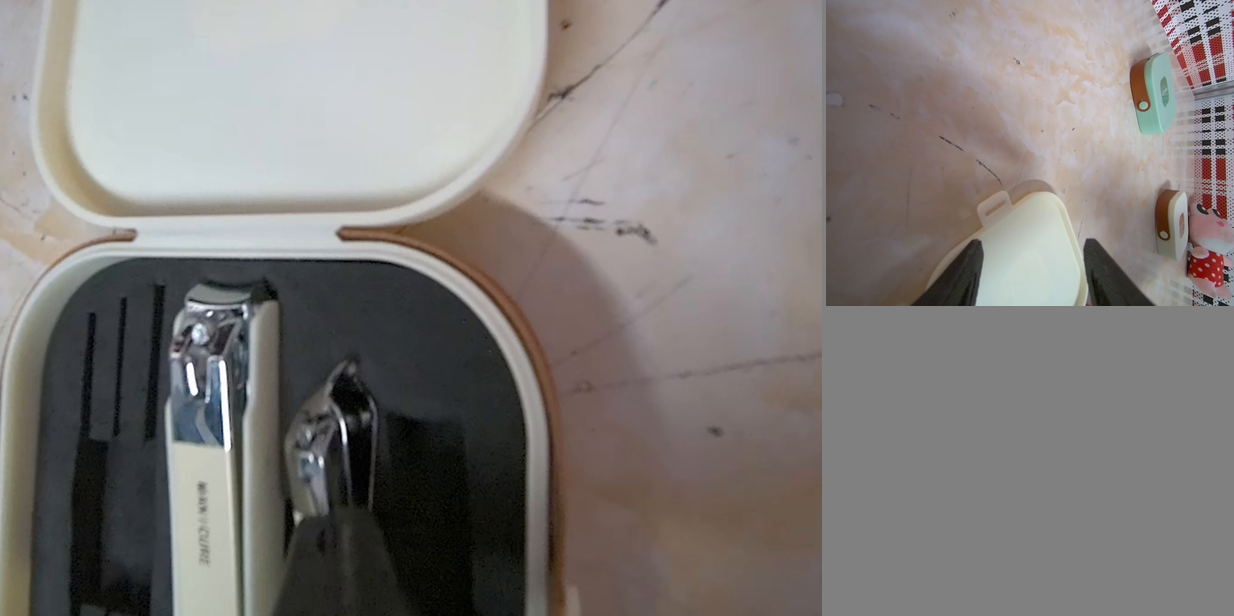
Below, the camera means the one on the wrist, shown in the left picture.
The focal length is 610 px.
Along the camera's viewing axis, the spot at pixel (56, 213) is 13 centimetres out.
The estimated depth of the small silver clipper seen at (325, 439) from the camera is 10 centimetres.
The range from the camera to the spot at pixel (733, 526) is 10 centimetres.
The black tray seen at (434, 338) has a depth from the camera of 10 centimetres.
